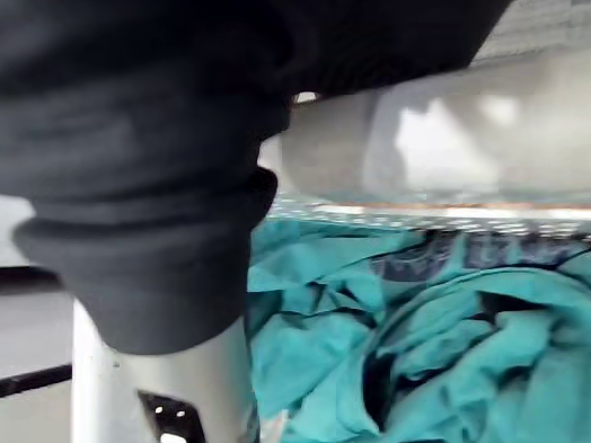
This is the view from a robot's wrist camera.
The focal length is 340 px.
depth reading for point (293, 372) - 171 millimetres
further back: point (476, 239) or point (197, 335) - point (476, 239)
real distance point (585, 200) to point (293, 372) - 147 millimetres
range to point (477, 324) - 143 millimetres
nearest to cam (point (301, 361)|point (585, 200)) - point (585, 200)
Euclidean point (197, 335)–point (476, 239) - 133 millimetres
